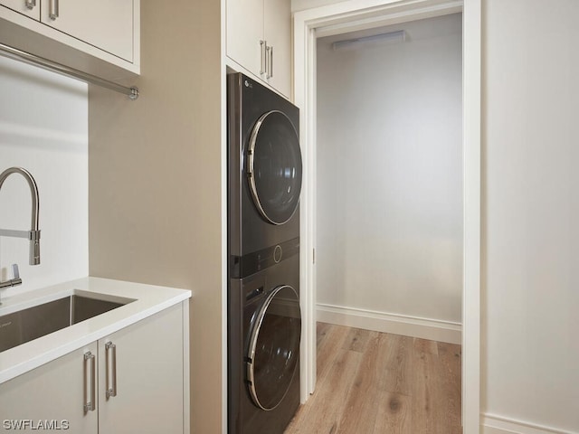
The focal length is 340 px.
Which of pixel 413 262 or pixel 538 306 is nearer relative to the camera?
pixel 538 306

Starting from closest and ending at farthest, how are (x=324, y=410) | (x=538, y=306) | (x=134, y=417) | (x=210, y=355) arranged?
(x=134, y=417) < (x=210, y=355) < (x=538, y=306) < (x=324, y=410)

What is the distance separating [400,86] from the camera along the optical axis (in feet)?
9.60

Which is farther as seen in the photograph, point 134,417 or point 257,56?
point 257,56

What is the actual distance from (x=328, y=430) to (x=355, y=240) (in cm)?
171

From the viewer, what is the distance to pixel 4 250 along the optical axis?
1.31 metres

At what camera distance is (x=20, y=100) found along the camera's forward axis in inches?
52.7

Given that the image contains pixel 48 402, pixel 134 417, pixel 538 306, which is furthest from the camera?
pixel 538 306

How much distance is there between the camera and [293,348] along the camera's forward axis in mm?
1812

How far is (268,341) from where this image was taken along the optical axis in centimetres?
153

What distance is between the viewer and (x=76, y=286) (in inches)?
57.6

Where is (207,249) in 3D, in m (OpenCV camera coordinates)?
(-0.32, 0.13, 1.34)

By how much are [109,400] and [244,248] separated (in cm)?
66

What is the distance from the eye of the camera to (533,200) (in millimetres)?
1597

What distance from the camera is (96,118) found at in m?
1.57

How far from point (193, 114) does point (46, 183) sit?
72 cm

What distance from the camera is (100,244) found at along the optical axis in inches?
62.6

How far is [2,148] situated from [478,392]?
2.33m

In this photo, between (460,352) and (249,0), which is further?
(460,352)

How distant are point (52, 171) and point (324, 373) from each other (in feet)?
6.71

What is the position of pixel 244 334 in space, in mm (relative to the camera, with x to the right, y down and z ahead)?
(-183, 479, 1385)

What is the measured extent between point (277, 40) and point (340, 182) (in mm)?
1634

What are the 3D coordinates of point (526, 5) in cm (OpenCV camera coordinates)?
(110, -98, 158)
